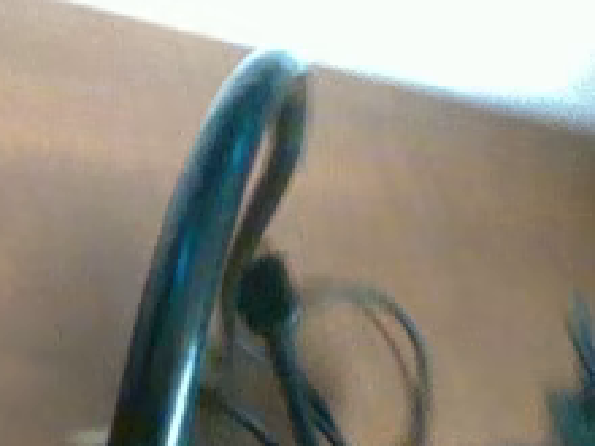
The surface at (x=469, y=166) has a depth from the camera of 79.7 cm.
The range from the camera to the surface at (x=244, y=347) is 50.5 cm.
In this image, the depth of the surface at (x=12, y=120) is roughly 48.4 cm.
